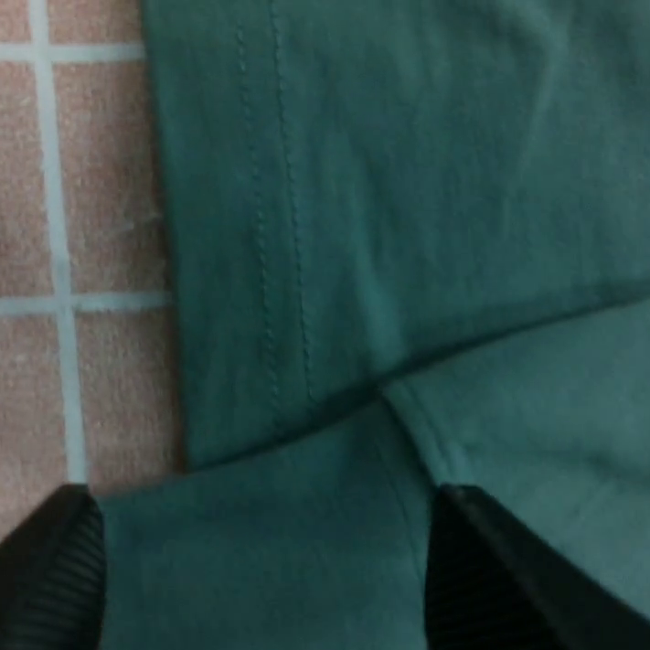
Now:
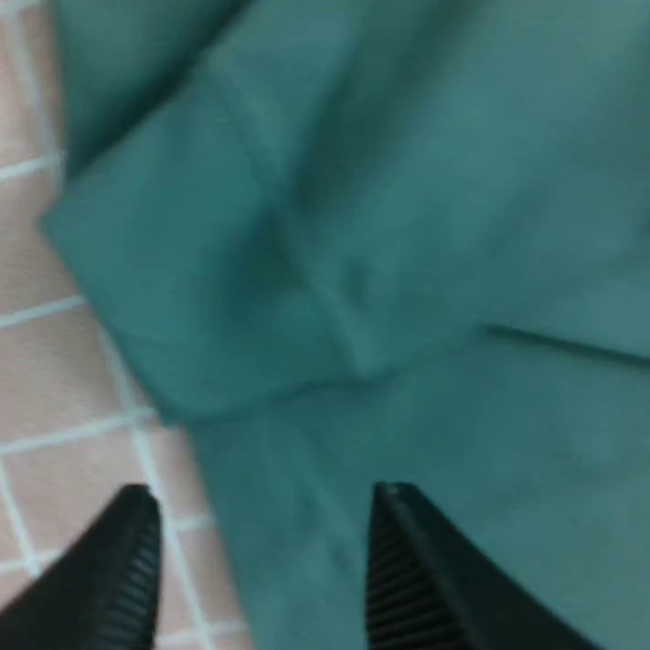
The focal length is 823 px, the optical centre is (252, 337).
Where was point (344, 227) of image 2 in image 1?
out of view
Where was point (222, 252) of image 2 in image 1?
out of view
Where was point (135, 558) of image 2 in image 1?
on the gripper
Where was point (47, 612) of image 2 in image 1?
on the gripper
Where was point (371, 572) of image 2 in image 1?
on the gripper
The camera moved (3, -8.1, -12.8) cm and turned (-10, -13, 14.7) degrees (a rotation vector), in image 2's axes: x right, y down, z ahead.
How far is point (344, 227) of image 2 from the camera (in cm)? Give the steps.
In image 1: out of view, so can't triangulate
Depth ≈ 23.6 cm
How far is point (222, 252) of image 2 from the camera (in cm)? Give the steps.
In image 1: out of view, so can't triangulate
Depth ≈ 24.1 cm
